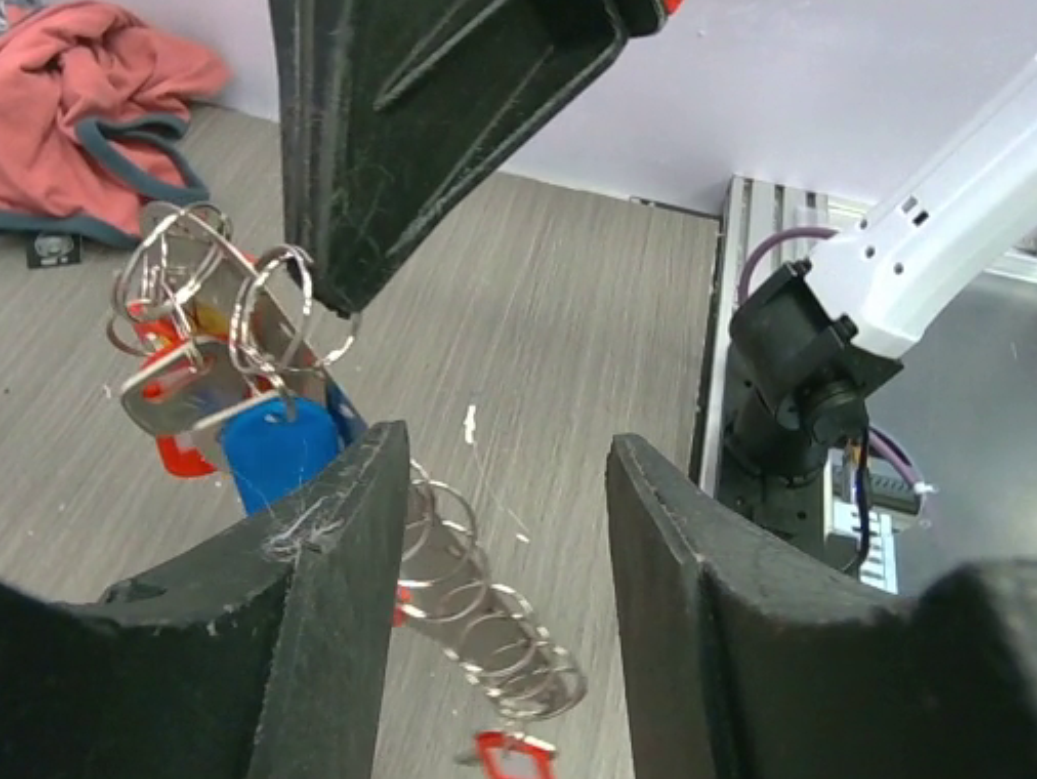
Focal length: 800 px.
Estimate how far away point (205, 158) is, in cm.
71.0
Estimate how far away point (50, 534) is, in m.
0.469
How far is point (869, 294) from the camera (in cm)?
41.6
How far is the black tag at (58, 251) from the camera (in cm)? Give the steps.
Actual span ≈ 4.0 cm
Endpoints: (27, 251), (80, 251)
Span in the image = 80 - 27 = 53 px
Distance from the camera = focal length · actual span / span in the image = 800 · 4.0 / 53 = 60.4 cm
